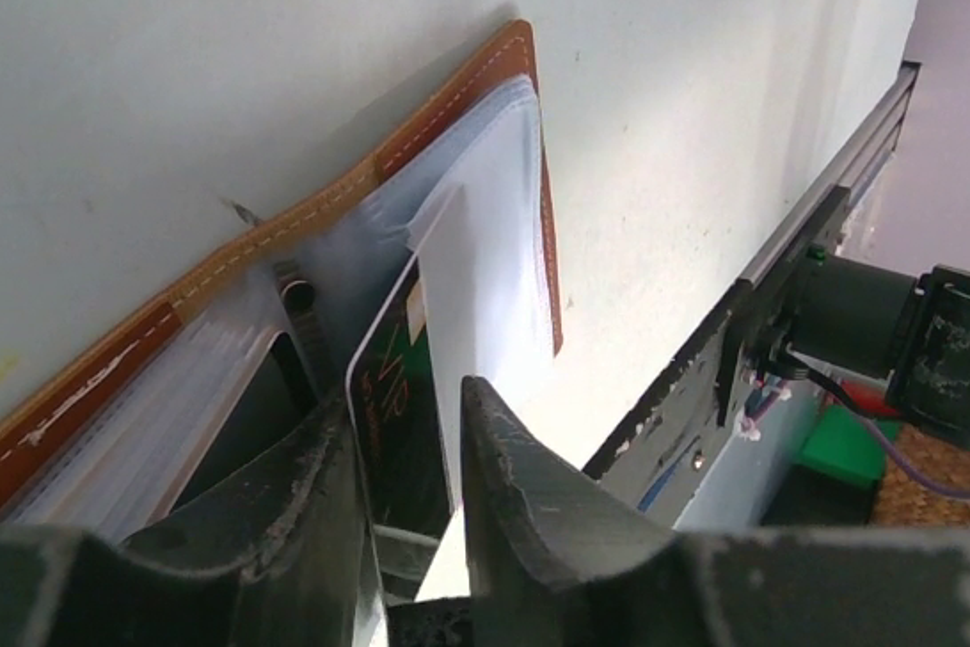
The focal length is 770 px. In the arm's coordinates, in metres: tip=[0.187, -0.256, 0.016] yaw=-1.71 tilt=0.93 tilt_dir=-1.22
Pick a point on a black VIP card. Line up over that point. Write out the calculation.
Black VIP card: pixel (393, 402)
Going straight down, the gripper lands at: (407, 389)
Offset right in the image ~ -0.007 m
Offset up in the image ~ 0.003 m
Image right, in the arm's axes = (cos(yaw), sin(yaw)) = (cos(-1.71), sin(-1.71)) = (-0.139, -0.990)
Image up, in the arm's axes = (-sin(yaw), cos(yaw)) = (0.990, -0.139)
Move = offset right * image right + offset up * image up = -0.007 * (-0.139, -0.990) + 0.003 * (0.990, -0.139) = (0.004, 0.007) m
Goal = tip + move = (0.187, -0.256) + (0.004, 0.007) = (0.191, -0.249) m
Distance to move = sqrt(0.004**2 + 0.007**2) = 0.008 m
Lined up to begin with (within 0.02 m)? 0.008 < 0.02, so yes
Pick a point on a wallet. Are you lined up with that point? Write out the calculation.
Wallet: pixel (89, 459)
Going straight down, the gripper lands at: (407, 389)
Offset right in the image ~ -0.058 m
Offset up in the image ~ 0.015 m, after correcting for the viewing angle (in raw pixels, the point is below the landing spot)
Image right, in the arm's axes = (cos(yaw), sin(yaw)) = (cos(-1.71), sin(-1.71)) = (-0.139, -0.990)
Image up, in the arm's axes = (-sin(yaw), cos(yaw)) = (0.990, -0.139)
Move = offset right * image right + offset up * image up = -0.058 * (-0.139, -0.990) + 0.015 * (0.990, -0.139) = (0.023, 0.055) m
Goal = tip + move = (0.187, -0.256) + (0.023, 0.055) = (0.210, -0.201) m
Distance to move = sqrt(0.023**2 + 0.055**2) = 0.060 m
Lined up (within 0.02 m)? 0.060 >= 0.02, so no
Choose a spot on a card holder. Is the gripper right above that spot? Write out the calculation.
Card holder: pixel (0, 471)
Going straight down, the gripper lands at: (407, 389)
Offset right in the image ~ -0.068 m
Offset up in the image ~ 0.018 m, after correcting for the viewing angle (in raw pixels, the point is below the landing spot)
Image right, in the arm's axes = (cos(yaw), sin(yaw)) = (cos(-1.71), sin(-1.71)) = (-0.139, -0.990)
Image up, in the arm's axes = (-sin(yaw), cos(yaw)) = (0.990, -0.139)
Move = offset right * image right + offset up * image up = -0.068 * (-0.139, -0.990) + 0.018 * (0.990, -0.139) = (0.027, 0.065) m
Goal = tip + move = (0.187, -0.256) + (0.027, 0.065) = (0.214, -0.191) m
Distance to move = sqrt(0.027**2 + 0.065**2) = 0.070 m
Lined up (within 0.02 m)? 0.070 >= 0.02, so no
